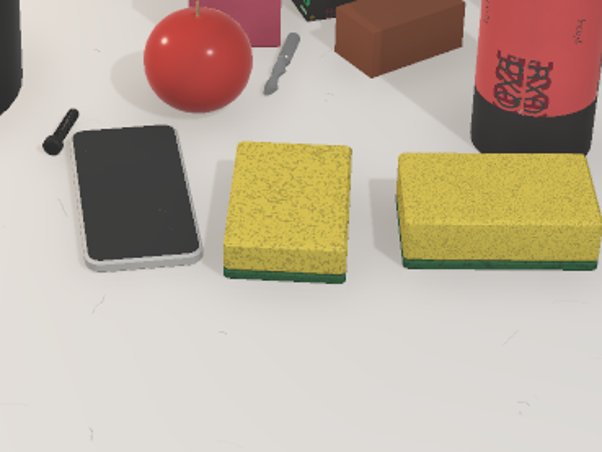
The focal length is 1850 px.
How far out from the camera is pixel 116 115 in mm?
1200

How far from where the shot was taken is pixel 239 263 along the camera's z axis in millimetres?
1053

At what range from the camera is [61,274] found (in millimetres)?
1060

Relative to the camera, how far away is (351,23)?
1241 millimetres

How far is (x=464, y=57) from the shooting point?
126.7cm

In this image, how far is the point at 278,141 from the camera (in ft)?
3.867

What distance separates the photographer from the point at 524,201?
1.070 m

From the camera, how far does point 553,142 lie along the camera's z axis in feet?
3.759

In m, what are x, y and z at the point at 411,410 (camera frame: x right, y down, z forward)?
(0.058, 0.096, 0.974)

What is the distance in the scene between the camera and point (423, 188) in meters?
1.079
